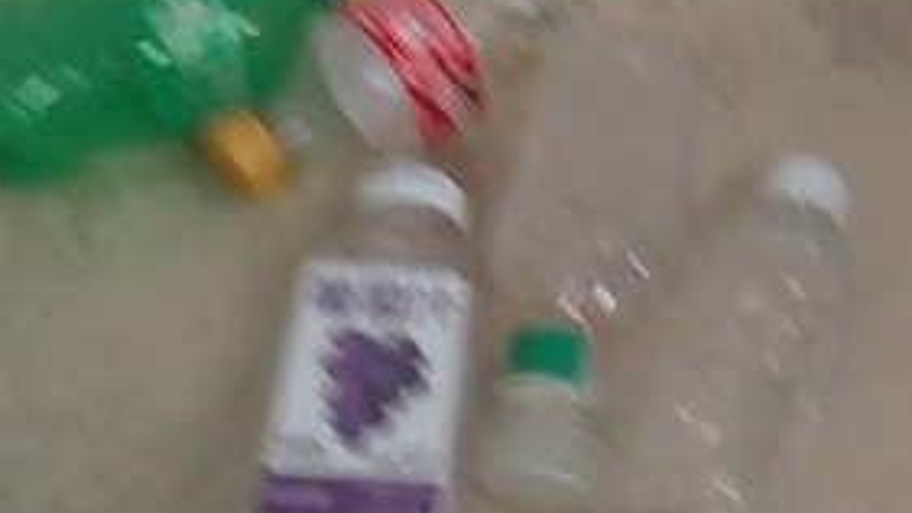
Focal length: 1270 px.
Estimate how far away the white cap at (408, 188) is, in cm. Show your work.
Real size ≈ 3.7 cm
Edges: (361, 178), (466, 200)
Apparent size = √((466 - 361)² + (200 - 178)²) = 107 px
Depth = focal length × real size / apparent size = 1270 × 3.7 / 107 = 43.9 cm
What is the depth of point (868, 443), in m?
0.440
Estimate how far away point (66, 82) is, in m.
0.444
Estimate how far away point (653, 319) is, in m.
0.412
